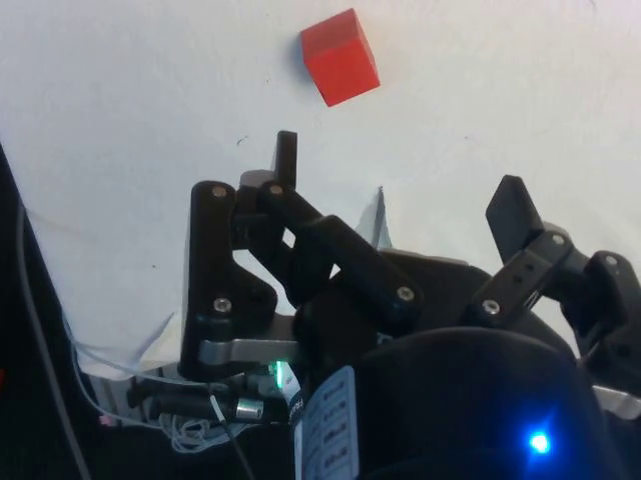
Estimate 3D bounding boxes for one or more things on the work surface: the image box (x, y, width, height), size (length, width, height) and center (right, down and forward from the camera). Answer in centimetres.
1. red cube: [300, 9, 80, 97], [5.1, 5.0, 5.2], [1.7, -15.7, 51.8] cm

